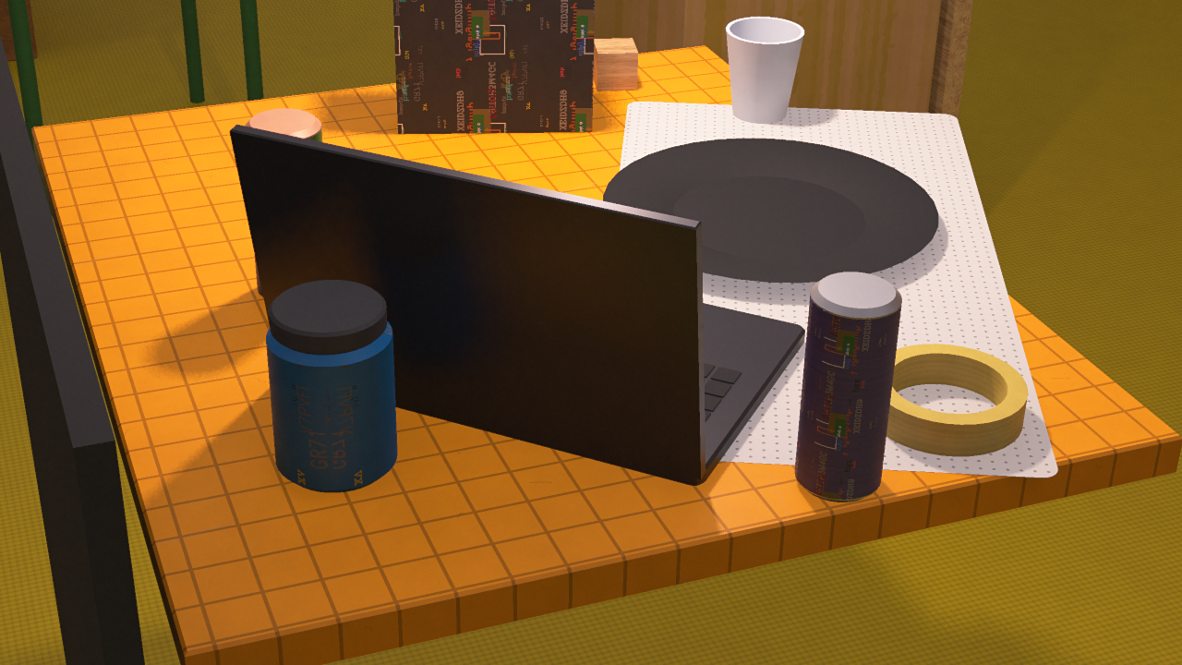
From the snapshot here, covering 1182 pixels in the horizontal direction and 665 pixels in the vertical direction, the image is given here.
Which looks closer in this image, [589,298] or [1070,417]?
[589,298]

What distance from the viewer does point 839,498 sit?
1089 mm

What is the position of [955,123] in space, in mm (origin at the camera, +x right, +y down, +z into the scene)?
(325, -187, 1613)

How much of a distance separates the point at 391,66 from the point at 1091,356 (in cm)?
162.8

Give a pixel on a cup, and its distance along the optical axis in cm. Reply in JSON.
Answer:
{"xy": [762, 66], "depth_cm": 157.0}

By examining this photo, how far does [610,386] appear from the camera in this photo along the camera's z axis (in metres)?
1.083

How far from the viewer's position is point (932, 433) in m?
1.136

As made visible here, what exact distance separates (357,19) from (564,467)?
295.8 centimetres

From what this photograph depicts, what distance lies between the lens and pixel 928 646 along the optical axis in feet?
6.948

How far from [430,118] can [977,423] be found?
2.051ft

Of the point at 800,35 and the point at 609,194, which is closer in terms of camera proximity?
the point at 609,194

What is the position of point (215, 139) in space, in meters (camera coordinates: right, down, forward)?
(-0.323, -0.166, 1.554)

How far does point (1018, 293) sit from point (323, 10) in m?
1.799

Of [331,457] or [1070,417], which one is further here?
[1070,417]

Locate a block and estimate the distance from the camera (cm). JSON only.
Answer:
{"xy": [615, 65], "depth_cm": 165.4}

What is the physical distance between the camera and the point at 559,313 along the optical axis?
1065mm

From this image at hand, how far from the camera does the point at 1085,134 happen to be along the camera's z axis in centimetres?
345.7

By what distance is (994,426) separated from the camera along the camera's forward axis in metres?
1.136

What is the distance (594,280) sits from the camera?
103.7cm
